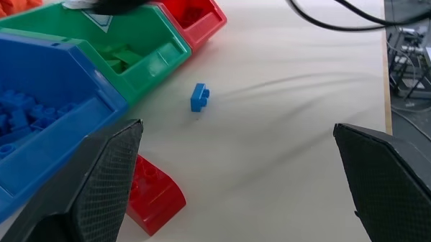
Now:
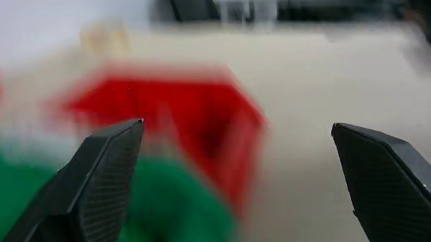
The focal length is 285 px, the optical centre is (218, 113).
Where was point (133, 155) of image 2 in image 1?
on the gripper
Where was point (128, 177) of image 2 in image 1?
on the gripper
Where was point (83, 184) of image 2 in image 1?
on the gripper
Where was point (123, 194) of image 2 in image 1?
on the gripper
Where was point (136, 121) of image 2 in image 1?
on the gripper
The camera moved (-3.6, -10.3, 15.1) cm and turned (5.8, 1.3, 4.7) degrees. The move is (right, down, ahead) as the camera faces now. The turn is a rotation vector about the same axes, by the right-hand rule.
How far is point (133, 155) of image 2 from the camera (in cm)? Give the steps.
In image 1: it moves with the camera, so can't triangulate
Depth ~ 9.2 cm
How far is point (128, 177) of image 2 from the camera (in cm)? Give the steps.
In image 1: it moves with the camera, so can't triangulate
Depth ~ 8.6 cm
